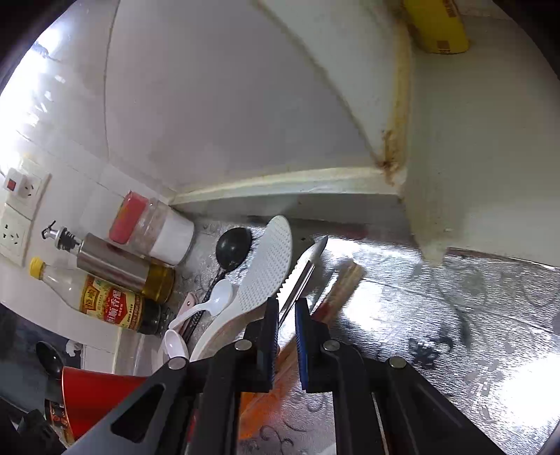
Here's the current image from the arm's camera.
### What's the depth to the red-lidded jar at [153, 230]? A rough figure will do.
27 centimetres

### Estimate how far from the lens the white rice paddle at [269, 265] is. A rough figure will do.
16 centimetres

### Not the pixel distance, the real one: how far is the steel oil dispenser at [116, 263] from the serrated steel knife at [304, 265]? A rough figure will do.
29 centimetres

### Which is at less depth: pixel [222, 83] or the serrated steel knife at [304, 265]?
pixel [222, 83]

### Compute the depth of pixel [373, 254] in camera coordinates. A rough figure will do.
13 centimetres

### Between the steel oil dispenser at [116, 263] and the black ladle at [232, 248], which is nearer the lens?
the black ladle

